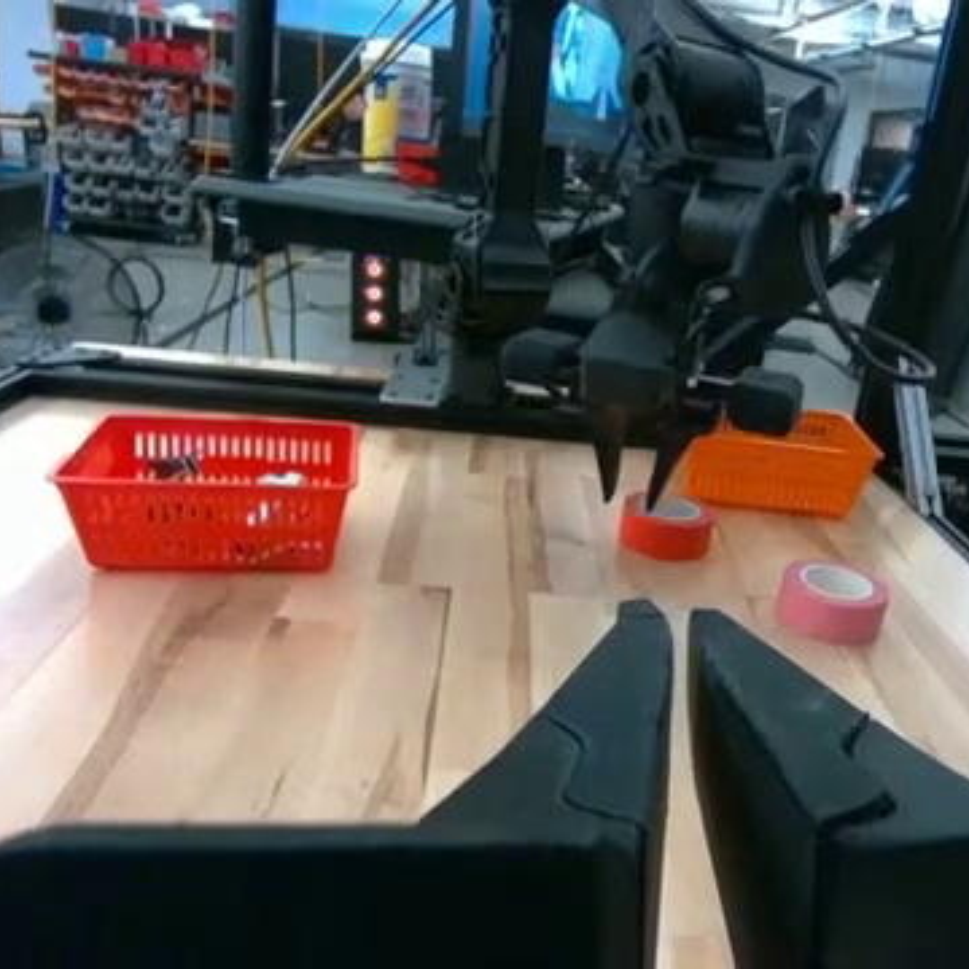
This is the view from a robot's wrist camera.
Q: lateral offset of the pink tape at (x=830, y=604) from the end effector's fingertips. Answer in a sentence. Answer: I need to move sideways to line up with the pink tape at (x=830, y=604), and the move is 12.4 cm right.
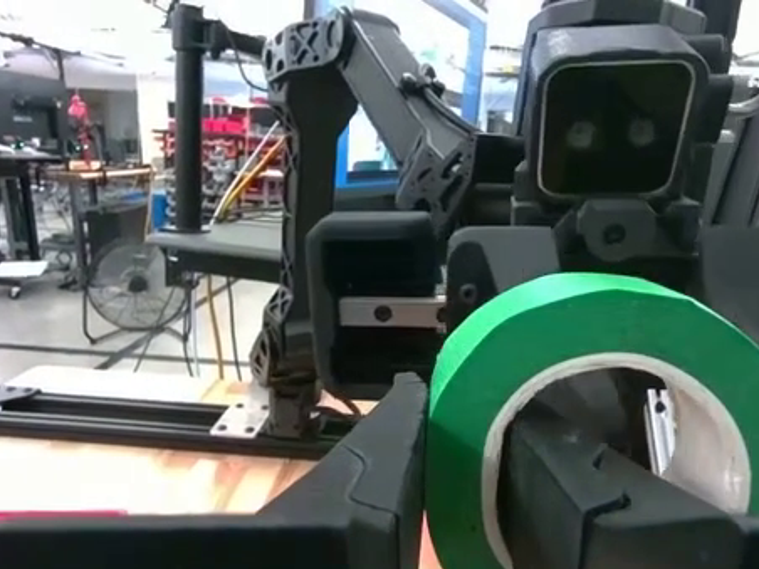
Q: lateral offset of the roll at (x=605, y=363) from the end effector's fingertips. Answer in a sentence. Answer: I need to move sideways to line up with the roll at (x=605, y=363), and the move is 2.2 cm right.
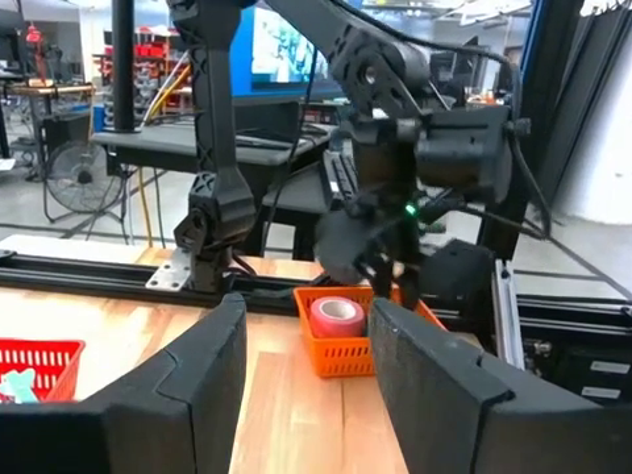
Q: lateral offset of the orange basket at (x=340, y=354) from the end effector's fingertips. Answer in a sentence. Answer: I need to move sideways to line up with the orange basket at (x=340, y=354), and the move is 6.1 cm right.
